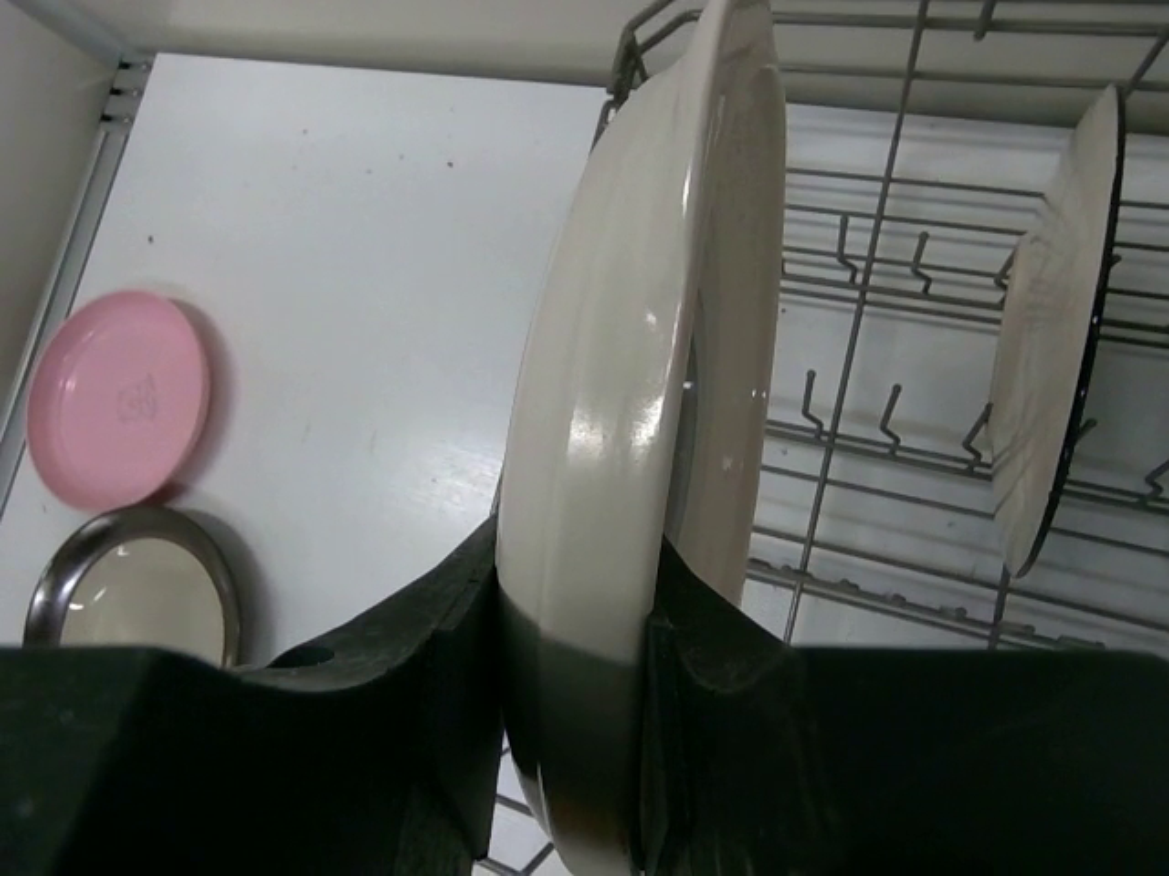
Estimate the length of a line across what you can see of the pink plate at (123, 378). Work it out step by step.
True span ≈ 19.8 cm
Opposite edges: (67, 503), (167, 302)
Apparent span = √((167 - 67)² + (503 - 302)²) = 225 px
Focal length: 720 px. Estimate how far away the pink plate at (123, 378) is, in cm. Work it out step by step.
Distance from the camera = focal length · true span / apparent span = 720 · 19.8 / 225 = 63.4 cm
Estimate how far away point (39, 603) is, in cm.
59.9
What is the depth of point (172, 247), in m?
0.66
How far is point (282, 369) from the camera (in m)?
0.60
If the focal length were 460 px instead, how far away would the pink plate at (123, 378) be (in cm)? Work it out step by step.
Distance from the camera = focal length · true span / apparent span = 460 · 19.8 / 225 = 40.5 cm
